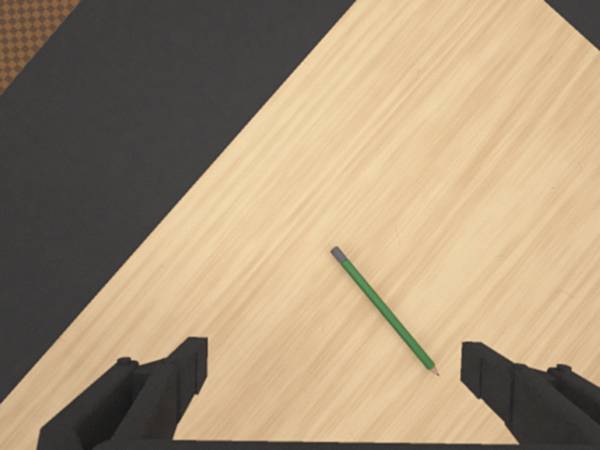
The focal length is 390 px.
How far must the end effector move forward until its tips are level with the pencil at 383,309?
4.8 in.
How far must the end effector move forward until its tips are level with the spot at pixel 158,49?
5.4 in.
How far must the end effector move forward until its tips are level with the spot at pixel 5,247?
4.8 in.
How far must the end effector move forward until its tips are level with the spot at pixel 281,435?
4.7 in.
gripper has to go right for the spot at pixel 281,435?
No.
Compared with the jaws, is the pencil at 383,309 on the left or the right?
Right.
